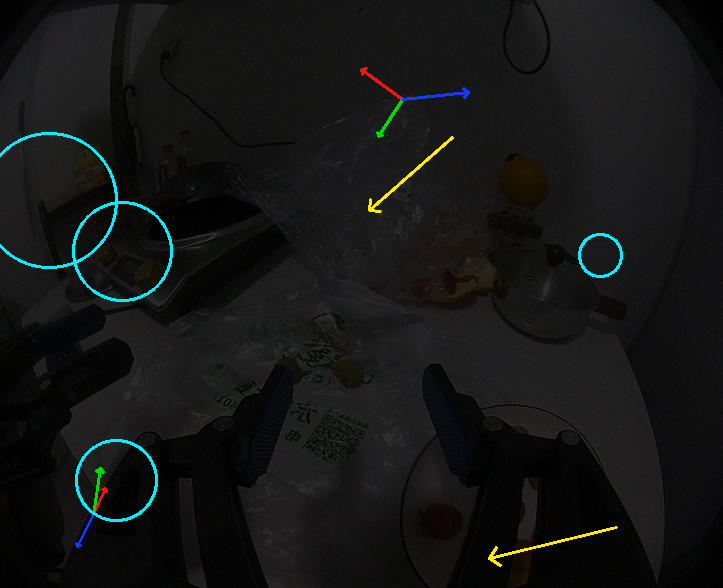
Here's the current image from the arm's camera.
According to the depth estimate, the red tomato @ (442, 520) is 13 cm from the camera.
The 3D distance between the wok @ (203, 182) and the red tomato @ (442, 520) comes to 59 cm.
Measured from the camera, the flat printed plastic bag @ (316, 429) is 22 cm away.
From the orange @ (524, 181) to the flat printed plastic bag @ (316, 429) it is 46 cm.
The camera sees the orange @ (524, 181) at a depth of 37 cm.
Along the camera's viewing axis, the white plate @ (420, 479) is 16 cm out.
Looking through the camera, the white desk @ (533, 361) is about 27 cm away.
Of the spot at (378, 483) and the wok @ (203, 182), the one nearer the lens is the spot at (378, 483).
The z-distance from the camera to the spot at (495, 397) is 24 cm.
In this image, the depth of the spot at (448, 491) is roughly 16 cm.
